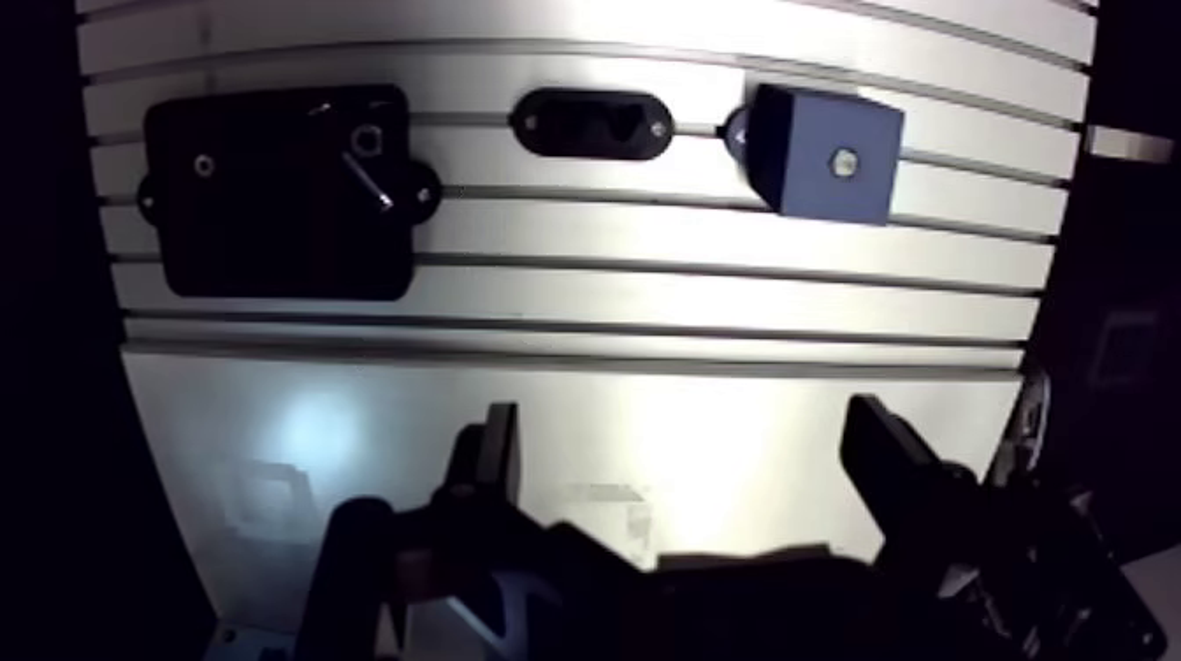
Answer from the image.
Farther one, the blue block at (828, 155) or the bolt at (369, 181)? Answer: The bolt
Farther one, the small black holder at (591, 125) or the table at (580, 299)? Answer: The table
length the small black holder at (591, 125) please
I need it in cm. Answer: About 11cm
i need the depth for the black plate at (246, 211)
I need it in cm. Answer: About 44cm
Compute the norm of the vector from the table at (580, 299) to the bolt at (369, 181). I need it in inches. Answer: About 7in
